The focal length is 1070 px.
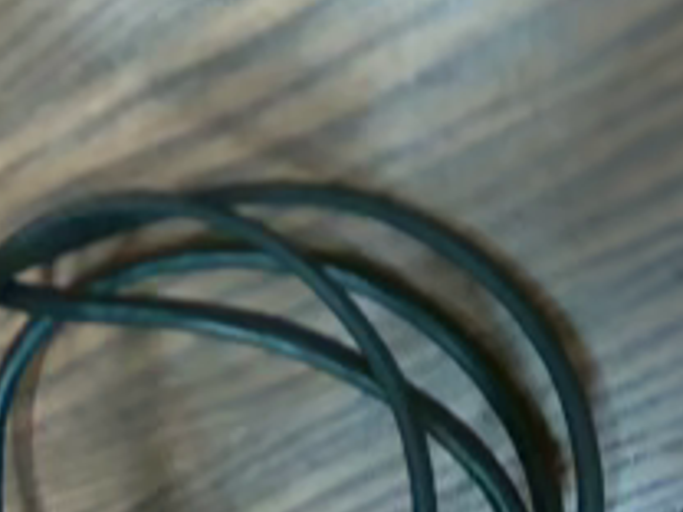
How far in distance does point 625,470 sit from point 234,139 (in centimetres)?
8.4

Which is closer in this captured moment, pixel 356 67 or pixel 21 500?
pixel 356 67

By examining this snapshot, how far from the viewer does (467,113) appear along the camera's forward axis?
173mm

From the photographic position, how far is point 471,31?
16.8cm

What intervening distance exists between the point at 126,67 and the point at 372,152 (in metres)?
0.045

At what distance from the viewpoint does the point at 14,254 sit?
0.194 meters

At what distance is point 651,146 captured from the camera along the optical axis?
17.0cm

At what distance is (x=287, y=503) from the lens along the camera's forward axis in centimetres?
20.4

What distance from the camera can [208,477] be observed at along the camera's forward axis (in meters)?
0.205

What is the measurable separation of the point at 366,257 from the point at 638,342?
4.4 cm

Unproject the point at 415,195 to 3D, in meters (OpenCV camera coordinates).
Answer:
(0.011, -0.010, 0.179)

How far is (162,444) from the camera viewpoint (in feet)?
0.672

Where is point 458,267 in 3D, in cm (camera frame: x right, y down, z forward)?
(1.8, 0.2, 18.2)

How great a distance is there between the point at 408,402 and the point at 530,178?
0.135 ft

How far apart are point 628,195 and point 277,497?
0.274ft

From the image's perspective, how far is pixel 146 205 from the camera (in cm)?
18.5

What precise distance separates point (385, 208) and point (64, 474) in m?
0.088

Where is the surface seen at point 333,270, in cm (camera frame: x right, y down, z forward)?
(-0.2, 0.2, 18.4)

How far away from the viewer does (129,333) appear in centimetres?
19.8

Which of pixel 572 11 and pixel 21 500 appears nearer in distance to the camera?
pixel 572 11
